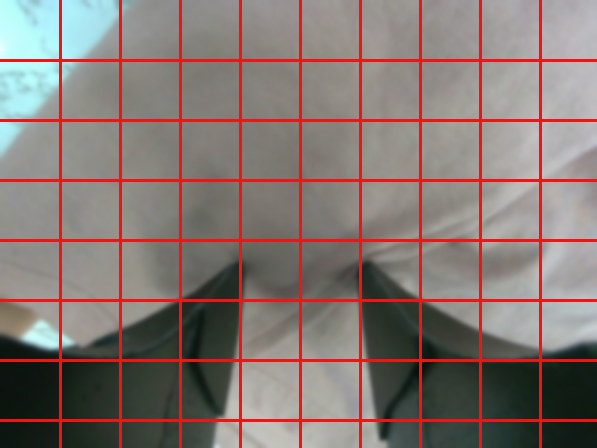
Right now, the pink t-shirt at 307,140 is 5.4 cm from the gripper tips.
